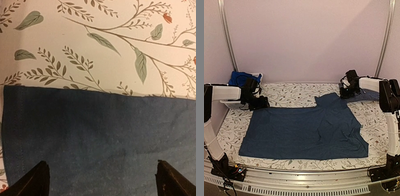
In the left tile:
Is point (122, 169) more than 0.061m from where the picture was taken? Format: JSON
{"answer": true}
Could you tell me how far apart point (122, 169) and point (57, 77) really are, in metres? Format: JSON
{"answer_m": 0.117}
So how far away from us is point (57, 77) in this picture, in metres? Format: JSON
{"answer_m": 0.141}
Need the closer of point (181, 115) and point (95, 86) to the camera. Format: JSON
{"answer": "point (95, 86)"}
